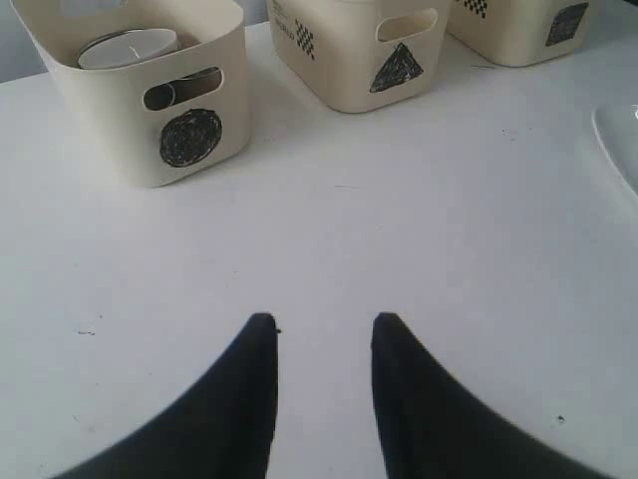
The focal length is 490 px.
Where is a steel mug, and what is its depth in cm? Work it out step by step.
Position in the image: (128, 47)
Endpoints: (79, 59), (176, 37)
Apparent size = sqrt((176 - 79)^2 + (59 - 37)^2) = 99 px
True size: about 11.1 cm
Distance from the camera = focal length * true size / apparent size = 490 * 11.1 / 99 = 54.9 cm
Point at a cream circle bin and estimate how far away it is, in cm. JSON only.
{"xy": [189, 140], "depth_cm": 48.6}
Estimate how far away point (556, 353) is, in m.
0.373
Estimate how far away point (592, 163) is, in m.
0.528
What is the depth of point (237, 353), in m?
0.095
